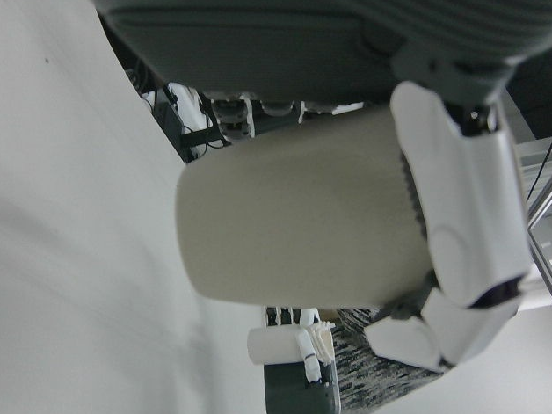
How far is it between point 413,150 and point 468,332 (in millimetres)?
41

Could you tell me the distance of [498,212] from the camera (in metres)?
0.076

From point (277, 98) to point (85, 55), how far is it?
53.0 centimetres

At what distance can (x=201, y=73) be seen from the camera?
92 millimetres

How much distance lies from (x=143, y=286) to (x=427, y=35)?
21.88 inches

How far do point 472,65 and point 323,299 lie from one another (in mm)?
78

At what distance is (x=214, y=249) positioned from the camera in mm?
131

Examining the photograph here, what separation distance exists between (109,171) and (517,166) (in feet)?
1.722

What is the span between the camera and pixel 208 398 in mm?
715

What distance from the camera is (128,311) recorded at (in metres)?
0.507

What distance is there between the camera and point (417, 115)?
0.251 ft

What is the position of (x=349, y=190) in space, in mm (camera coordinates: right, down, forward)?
(20, -5, 111)

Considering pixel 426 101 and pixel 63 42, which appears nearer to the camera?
pixel 426 101

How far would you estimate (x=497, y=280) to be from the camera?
0.078 m

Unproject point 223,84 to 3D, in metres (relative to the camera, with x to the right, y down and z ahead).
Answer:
(-0.012, -0.029, 0.096)

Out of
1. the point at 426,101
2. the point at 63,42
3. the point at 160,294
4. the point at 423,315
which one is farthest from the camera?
the point at 160,294

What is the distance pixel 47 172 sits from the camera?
408mm

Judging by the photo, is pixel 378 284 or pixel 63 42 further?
pixel 63 42

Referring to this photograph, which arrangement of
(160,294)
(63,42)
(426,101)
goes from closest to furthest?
(426,101)
(63,42)
(160,294)

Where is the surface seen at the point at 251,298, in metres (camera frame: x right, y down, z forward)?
(-0.008, 0.029, 0.131)

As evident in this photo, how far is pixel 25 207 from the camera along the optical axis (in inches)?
14.41

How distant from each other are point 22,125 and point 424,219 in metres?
0.411

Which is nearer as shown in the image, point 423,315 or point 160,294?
point 423,315
